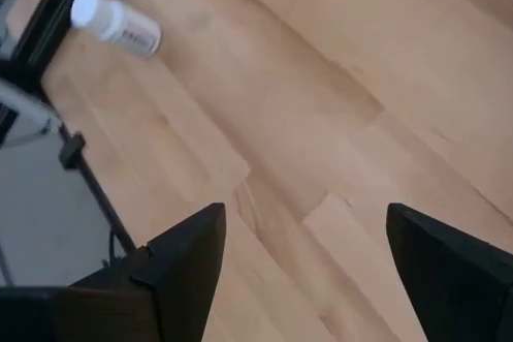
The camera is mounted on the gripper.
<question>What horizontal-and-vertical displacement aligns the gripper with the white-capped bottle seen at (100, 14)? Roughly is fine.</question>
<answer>21 centimeters to the left / 7 centimeters up</answer>
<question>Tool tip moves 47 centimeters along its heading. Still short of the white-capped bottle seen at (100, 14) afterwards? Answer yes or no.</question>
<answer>no</answer>
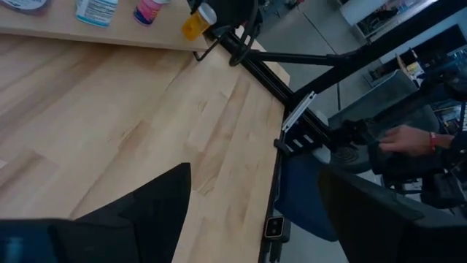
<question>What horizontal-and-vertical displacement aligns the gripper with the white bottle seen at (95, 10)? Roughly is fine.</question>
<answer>23 centimeters to the left / 11 centimeters up</answer>
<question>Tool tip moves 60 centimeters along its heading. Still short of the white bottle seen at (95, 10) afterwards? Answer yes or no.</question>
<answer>no</answer>
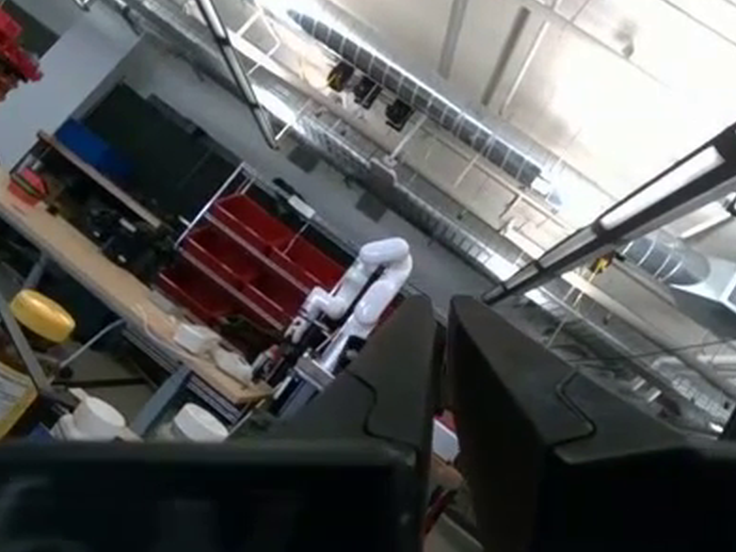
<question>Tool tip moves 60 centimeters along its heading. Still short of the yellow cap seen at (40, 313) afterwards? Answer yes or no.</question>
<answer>no</answer>
